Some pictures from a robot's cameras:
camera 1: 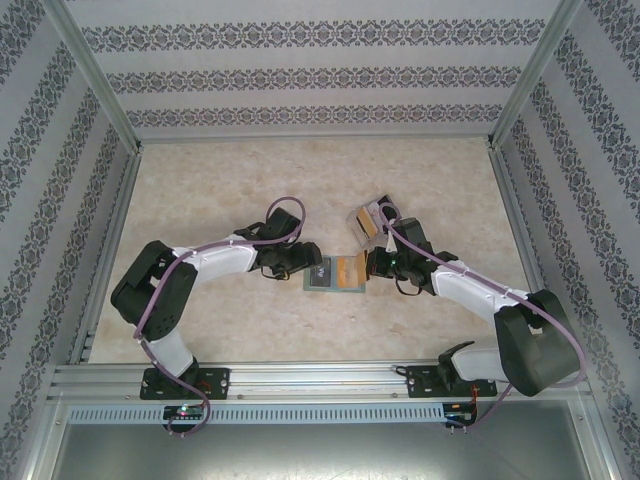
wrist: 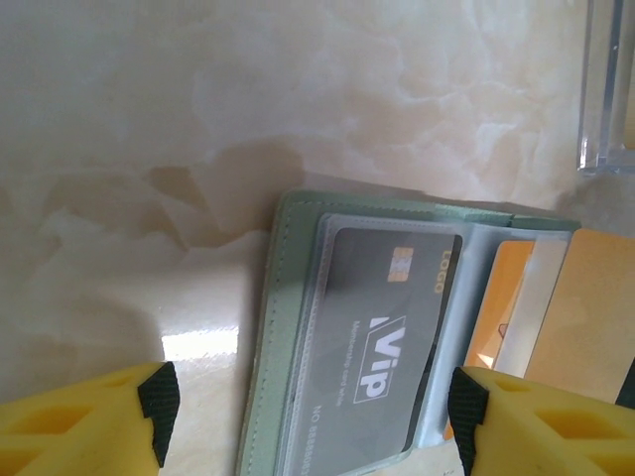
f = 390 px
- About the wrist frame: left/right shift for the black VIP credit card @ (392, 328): Right by 2.5 centimeters
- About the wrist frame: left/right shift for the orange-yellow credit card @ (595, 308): Right by 11.8 centimeters
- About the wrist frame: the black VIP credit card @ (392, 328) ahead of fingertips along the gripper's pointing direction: 3.2 centimeters
